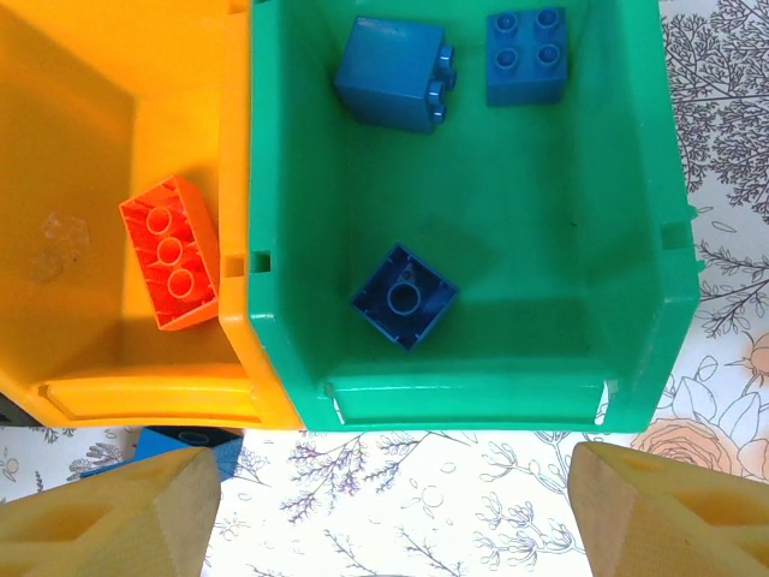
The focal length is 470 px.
To keep the orange plastic brick located at x=172, y=233 from colliding with the small blue four-stud plastic brick located at x=526, y=66, which sideways direction in the image should it not be moved, left or right?
Right.
If you tore the picture into two strips with a vertical tear separating the small blue four-stud plastic brick located at x=526, y=66 from the blue lego located at x=397, y=75, which strip would the blue lego located at x=397, y=75 be on, the right or left strip?
Left.
If a robot misplaced the orange plastic brick located at x=172, y=233 onto the blue lego located at x=397, y=75's location, which direction in the image fixes it, left or right?
Left.
